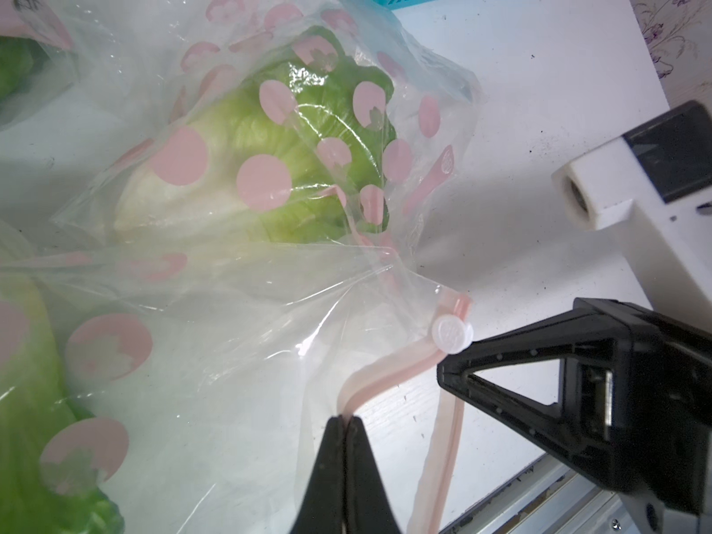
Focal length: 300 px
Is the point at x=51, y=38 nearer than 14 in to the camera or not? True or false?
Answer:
True.
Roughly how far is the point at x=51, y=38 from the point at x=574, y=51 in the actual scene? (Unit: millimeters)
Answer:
Around 538 mm.
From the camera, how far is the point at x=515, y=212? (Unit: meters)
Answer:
Around 0.333 m.
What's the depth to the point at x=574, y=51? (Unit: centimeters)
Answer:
Around 40.5 cm.
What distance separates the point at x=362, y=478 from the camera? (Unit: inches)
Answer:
Around 2.7 in.
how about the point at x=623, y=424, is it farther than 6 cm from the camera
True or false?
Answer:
True.
